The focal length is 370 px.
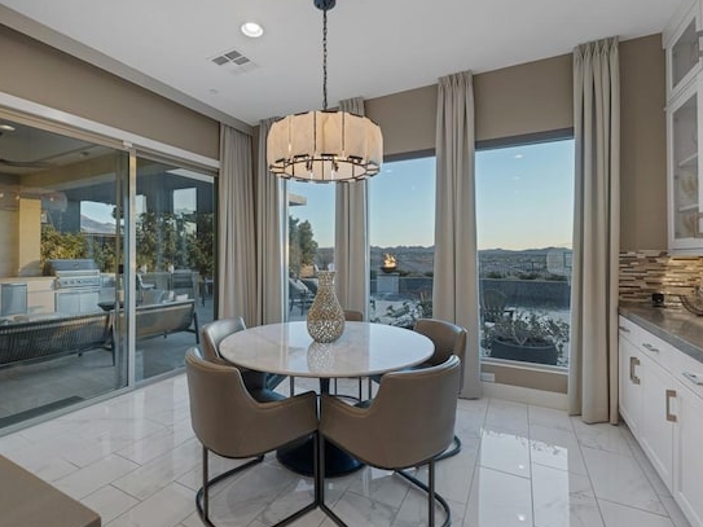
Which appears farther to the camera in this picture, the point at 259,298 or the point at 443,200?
the point at 259,298

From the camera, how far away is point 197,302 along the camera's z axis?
4214mm

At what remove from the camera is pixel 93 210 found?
10.4 ft

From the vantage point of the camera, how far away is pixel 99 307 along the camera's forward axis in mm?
3231

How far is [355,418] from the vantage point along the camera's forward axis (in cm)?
172

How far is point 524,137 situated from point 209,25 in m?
2.75

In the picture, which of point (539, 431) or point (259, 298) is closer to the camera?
point (539, 431)

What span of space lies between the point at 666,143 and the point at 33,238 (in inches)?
193

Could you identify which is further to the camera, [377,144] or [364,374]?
[377,144]

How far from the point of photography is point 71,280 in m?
3.02

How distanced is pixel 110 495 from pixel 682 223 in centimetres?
399

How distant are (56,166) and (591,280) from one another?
4382mm

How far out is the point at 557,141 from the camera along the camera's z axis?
3.39 meters

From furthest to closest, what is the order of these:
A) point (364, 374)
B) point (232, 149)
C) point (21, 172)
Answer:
1. point (232, 149)
2. point (21, 172)
3. point (364, 374)

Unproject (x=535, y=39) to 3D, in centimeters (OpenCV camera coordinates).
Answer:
(141, -174, 295)

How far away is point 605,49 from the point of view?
297 cm

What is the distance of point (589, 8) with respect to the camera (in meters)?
2.60

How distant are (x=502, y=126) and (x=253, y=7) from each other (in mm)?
2281

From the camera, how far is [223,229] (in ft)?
14.0

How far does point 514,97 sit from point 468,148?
0.58m

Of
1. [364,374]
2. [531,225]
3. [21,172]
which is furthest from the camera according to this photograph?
[531,225]

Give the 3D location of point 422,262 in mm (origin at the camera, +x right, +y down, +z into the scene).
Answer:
(724, -14, 3890)

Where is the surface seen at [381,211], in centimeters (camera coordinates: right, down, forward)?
(31, -56, 401)
